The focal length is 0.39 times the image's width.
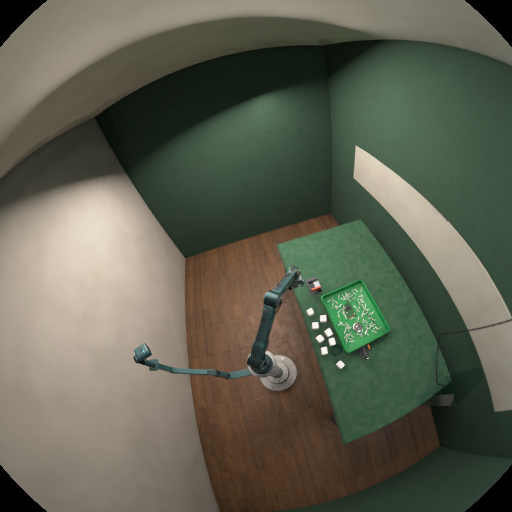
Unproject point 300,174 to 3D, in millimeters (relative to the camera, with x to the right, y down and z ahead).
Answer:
(566, -1037, 2347)

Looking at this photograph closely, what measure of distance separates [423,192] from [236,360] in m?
2.315

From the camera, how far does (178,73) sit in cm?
118.0

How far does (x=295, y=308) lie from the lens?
2.185m

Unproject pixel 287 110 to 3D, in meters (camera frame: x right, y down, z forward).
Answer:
(0.332, -1.533, 1.691)

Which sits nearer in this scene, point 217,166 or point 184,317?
point 217,166

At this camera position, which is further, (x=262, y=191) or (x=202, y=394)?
(x=262, y=191)

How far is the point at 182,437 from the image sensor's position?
1.215m

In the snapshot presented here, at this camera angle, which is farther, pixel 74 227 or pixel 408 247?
pixel 408 247

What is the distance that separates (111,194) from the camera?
1488mm

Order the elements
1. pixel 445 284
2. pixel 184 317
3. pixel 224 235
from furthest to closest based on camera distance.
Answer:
pixel 224 235
pixel 184 317
pixel 445 284

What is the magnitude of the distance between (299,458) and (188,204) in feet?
10.186

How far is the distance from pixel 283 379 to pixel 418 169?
2.101 meters

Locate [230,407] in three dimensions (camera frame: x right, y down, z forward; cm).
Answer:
(-26.3, 156.4, 162.9)

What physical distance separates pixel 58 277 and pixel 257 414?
203.3 cm

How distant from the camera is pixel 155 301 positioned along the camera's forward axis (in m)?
1.845

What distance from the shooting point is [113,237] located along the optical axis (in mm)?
1431

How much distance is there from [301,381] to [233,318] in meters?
1.064

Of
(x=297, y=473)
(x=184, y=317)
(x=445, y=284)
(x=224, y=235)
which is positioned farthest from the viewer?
(x=224, y=235)

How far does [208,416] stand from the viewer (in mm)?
1588

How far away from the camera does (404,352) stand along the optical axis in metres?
0.990

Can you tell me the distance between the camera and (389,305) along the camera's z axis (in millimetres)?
1227

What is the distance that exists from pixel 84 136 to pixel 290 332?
286.3 cm
